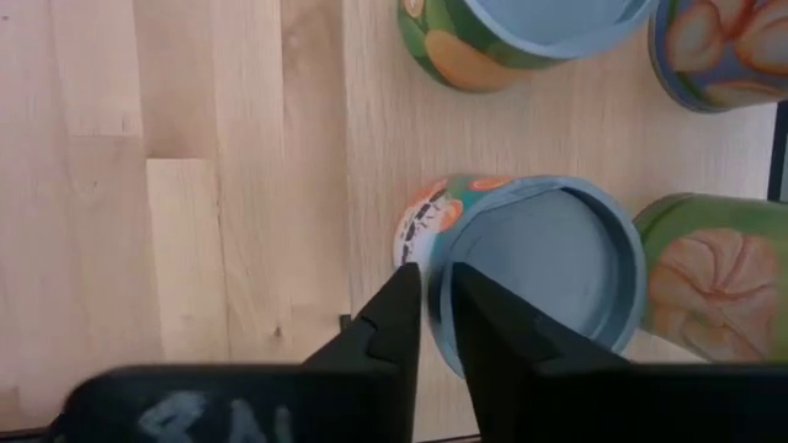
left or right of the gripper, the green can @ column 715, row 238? right
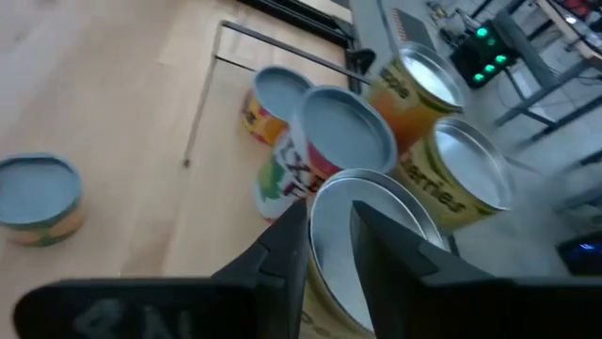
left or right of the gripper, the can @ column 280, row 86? left
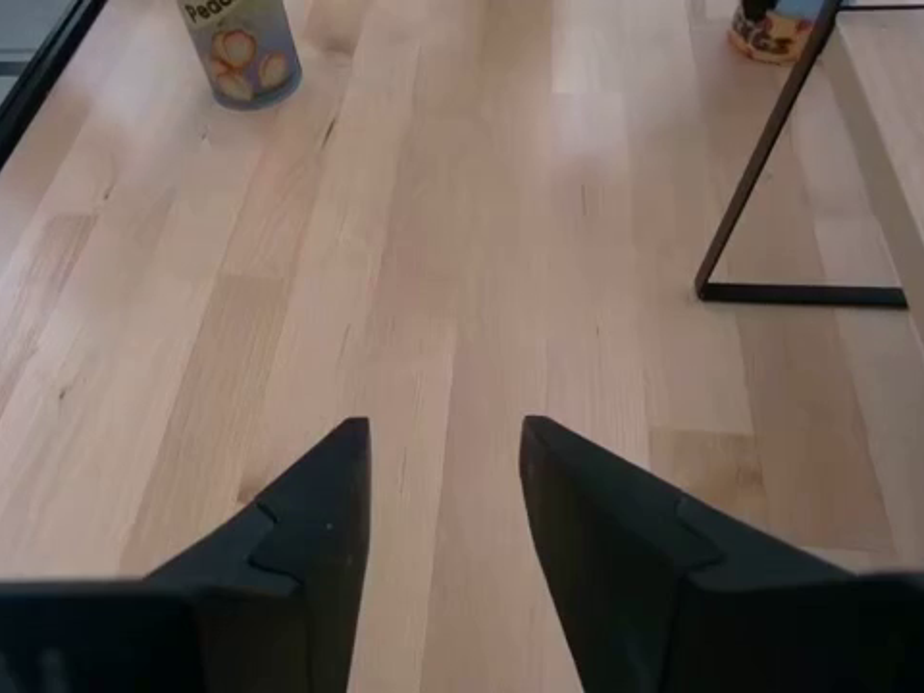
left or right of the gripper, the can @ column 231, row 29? left
